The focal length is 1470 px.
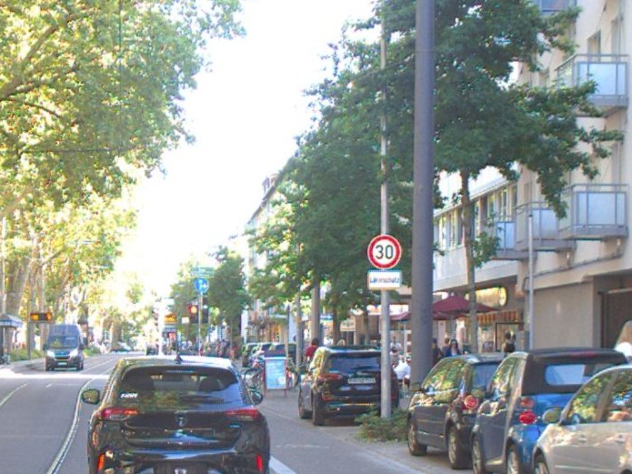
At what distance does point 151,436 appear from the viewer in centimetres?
1284

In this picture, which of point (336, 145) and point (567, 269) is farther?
point (336, 145)

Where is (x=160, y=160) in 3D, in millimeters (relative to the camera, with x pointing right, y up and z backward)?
(-5843, 2737, -55047)

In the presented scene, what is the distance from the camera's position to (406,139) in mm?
26951

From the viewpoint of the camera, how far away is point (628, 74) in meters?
34.1

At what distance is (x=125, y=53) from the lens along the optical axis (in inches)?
1982

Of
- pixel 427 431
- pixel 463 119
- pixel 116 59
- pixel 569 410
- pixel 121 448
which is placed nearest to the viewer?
pixel 121 448

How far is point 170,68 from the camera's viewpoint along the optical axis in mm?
49137

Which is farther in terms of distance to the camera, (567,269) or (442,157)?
(567,269)

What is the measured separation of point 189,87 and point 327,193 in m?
6.60

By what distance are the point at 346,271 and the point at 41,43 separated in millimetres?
15054

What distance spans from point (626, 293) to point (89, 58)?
21431 millimetres

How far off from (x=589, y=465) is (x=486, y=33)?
48.4 feet

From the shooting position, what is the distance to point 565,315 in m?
39.8

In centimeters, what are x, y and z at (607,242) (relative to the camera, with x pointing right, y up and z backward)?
(685, -15, -3539)

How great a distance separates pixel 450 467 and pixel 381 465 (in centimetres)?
100

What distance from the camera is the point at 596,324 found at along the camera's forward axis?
37.4 metres

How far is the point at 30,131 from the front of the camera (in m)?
57.5

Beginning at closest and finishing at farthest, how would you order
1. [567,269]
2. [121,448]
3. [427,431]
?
[121,448], [427,431], [567,269]

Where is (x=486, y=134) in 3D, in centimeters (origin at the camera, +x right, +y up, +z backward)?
(300, 173, -2666)

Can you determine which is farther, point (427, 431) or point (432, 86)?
point (432, 86)

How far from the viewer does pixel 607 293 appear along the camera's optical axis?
1451 inches

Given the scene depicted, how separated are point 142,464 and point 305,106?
34331 mm
